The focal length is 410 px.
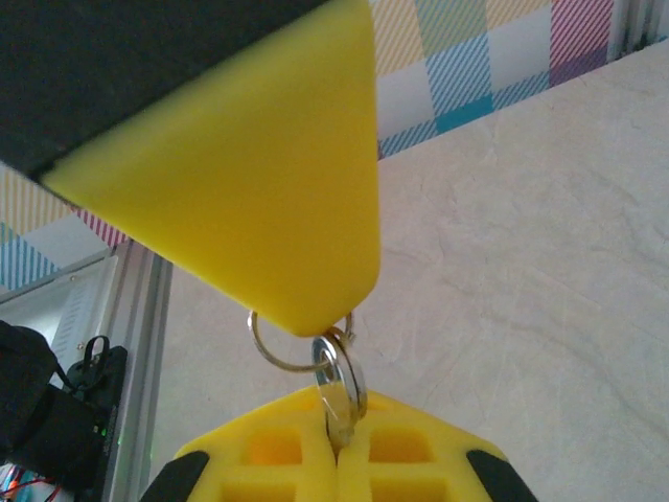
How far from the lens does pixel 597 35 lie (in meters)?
0.566

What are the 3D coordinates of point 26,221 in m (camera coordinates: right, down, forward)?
(-0.418, -0.043, 0.561)

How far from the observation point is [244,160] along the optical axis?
4.0 centimetres

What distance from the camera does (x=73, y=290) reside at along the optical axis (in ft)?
1.872

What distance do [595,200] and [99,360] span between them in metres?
0.523

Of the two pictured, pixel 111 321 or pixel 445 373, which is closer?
pixel 445 373

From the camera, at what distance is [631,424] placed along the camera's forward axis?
0.251m

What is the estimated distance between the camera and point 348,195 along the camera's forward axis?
49mm

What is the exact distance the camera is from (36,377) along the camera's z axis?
1.028ft

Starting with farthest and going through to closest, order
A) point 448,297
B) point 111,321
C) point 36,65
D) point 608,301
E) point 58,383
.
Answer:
point 111,321 > point 58,383 > point 448,297 > point 608,301 > point 36,65

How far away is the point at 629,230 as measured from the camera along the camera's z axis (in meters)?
0.344

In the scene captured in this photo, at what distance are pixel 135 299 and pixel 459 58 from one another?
1.719ft

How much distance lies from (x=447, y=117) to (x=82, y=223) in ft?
1.800

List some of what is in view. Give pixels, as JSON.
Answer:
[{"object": "key ring", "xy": [274, 351]}]

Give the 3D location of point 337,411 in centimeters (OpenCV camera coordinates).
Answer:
(0.1, 2.7, 7.0)

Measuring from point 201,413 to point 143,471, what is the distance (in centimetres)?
6.2

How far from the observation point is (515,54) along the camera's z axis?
0.558 m

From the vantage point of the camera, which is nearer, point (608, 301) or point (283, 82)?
point (283, 82)
